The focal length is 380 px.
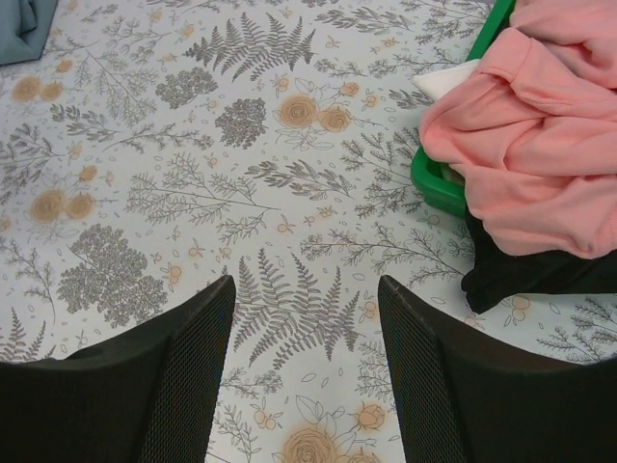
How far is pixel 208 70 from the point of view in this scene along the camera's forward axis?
429 mm

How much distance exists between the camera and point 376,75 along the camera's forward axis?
1.272ft

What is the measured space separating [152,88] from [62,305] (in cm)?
25.5

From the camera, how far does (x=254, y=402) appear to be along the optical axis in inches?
11.97

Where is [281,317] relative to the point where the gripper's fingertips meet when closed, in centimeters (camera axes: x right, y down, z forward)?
(-2.2, 5.1, 17.4)

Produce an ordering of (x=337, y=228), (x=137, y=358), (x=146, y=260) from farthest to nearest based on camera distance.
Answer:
1. (x=146, y=260)
2. (x=337, y=228)
3. (x=137, y=358)

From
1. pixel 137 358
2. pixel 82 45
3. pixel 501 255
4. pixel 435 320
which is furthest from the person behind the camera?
pixel 82 45

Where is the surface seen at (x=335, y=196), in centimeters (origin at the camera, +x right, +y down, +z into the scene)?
(2.5, -3.6, 35.1)

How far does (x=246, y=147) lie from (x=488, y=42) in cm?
23.4

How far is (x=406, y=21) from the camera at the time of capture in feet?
1.325

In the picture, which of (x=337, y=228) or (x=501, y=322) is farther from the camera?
(x=337, y=228)

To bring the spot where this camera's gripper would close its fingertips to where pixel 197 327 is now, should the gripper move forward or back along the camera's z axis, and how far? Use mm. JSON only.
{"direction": "back", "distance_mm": 49}

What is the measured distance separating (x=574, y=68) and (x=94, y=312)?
0.433 m

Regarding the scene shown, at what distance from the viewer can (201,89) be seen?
0.422 metres

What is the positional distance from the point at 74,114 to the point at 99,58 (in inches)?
3.25

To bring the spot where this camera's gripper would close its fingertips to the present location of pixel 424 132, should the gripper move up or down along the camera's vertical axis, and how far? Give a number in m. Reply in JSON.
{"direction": "up", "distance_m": 0.090}

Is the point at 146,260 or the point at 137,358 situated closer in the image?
the point at 137,358

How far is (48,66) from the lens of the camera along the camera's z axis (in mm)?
478

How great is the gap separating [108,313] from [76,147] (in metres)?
0.204

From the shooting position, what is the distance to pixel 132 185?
39.5cm

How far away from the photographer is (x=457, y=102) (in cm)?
24.0

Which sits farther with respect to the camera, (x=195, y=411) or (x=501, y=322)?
(x=501, y=322)

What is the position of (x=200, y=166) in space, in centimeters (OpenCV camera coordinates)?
(-11.2, -7.1, 38.8)

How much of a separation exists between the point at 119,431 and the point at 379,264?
0.908 ft

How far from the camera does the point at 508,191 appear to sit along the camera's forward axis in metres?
0.226

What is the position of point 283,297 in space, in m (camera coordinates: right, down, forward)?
(-0.022, 0.053, 0.328)

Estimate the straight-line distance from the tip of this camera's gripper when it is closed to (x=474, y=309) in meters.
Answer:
0.174
